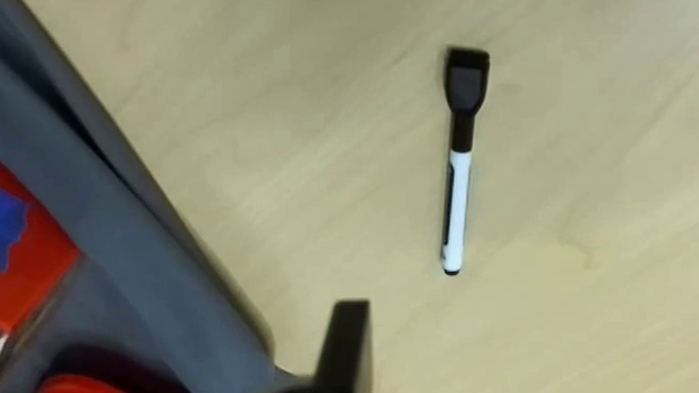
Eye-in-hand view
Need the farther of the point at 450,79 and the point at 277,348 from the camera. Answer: the point at 277,348
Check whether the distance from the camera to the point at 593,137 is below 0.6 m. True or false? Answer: true
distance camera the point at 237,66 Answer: 0.377 m
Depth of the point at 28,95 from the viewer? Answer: 0.384 m
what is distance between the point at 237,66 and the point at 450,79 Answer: 0.103 m
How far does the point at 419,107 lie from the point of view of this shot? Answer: 0.364 m
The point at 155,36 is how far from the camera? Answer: 0.379 m
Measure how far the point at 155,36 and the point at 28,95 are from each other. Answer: 0.065 m
